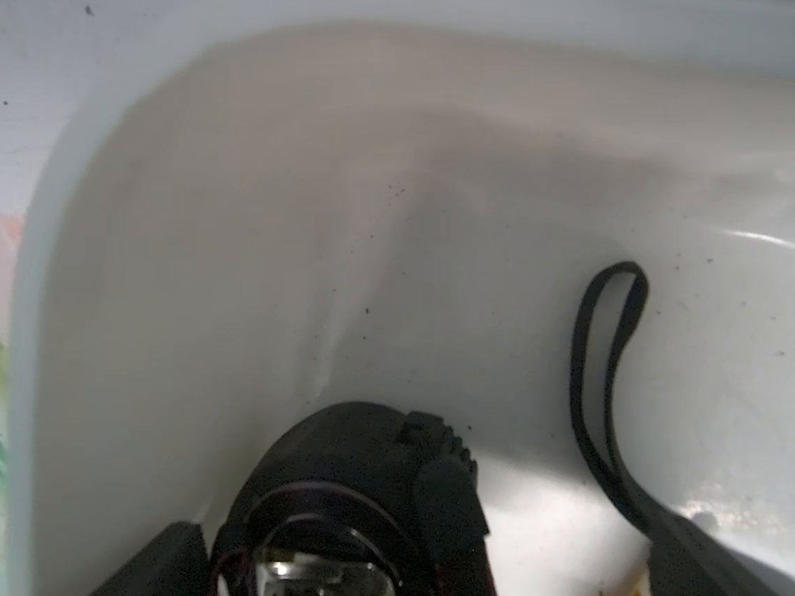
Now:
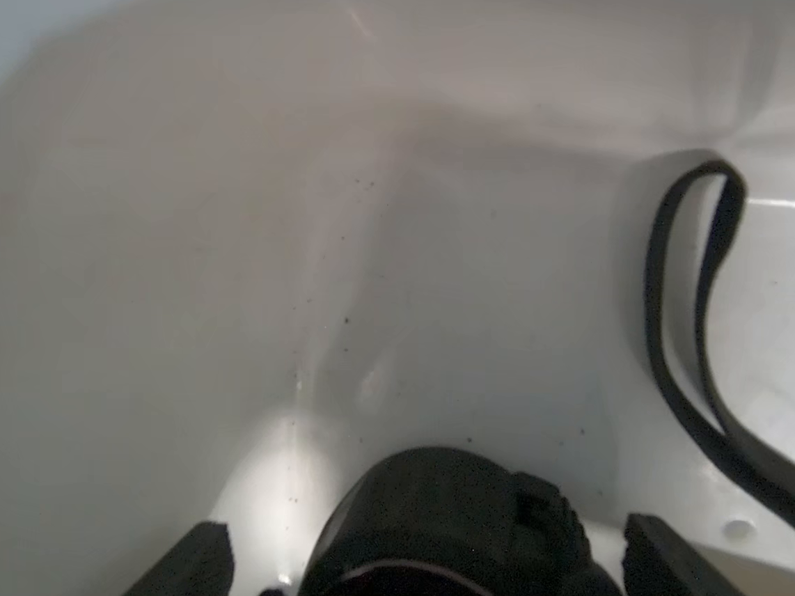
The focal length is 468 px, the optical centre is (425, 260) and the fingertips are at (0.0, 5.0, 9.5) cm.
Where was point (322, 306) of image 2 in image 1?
[344, 295]
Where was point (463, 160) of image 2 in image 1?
[485, 176]
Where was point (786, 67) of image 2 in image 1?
[752, 127]
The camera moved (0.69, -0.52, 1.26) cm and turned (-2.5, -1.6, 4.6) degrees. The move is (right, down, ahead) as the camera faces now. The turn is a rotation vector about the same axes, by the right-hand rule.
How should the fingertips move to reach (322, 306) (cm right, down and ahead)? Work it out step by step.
Same point in image 1: (344, 295)
Lens distortion: small
Without the rotation = (344, 295) rotated by (2.5, 1.6, -4.6) degrees = (360, 280)
Shift in x = 360 - 322 = 38 px
Pixels from centre = 360 - 425 = -65 px
Depth = (focal length × move right - pixels from centre × move ahead) / shift = (468 × 0.69 - (-65) × 1.26) / 38 = (322.92 - (-81.9)) / 38 = 404.82 / 38 = 10.7 cm
Right of the camera = (x - centre x) × depth / focal length = (322 - 425) × 10.7 / 468 = -2.4 cm
Down from the camera = (y - centre y) × depth / focal length = (306 - 260) × 10.7 / 468 = 1.1 cm
Offset = (right, down, depth) - fingertips = (-2.4, 1.1, 10.7) - (0.0, 5.0, 9.5) = (-2.4, -3.9, 1.2) cm
If I closed now, would that point be between the fingertips? no
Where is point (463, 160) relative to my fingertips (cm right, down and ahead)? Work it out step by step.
Same point in image 1: (485, 176)
Lens distortion: small
Without the rotation = (485, 176) rotated by (2.5, 1.6, -4.6) degrees = (491, 149)
Shift in x = 491 - 463 = 28 px
Pixels from centre = 491 - 425 = 66 px
Depth = (focal length × move right - pixels from centre × move ahead) / shift = (468 × 0.69 - 66 × 1.26) / 28 = (322.92 - 83.16) / 28 = 239.76 / 28 = 8.6 cm
Right of the camera = (x - centre x) × depth / focal length = (463 - 425) × 8.6 / 468 = 0.7 cm
Down from the camera = (y - centre y) × depth / focal length = (160 - 260) × 8.6 / 468 = -1.8 cm
Offset = (right, down, depth) - fingertips = (0.7, -1.8, 8.6) - (0.0, 5.0, 9.5) = (0.7, -6.8, -0.9) cm
If I closed now, would that point be between the fingertips? no
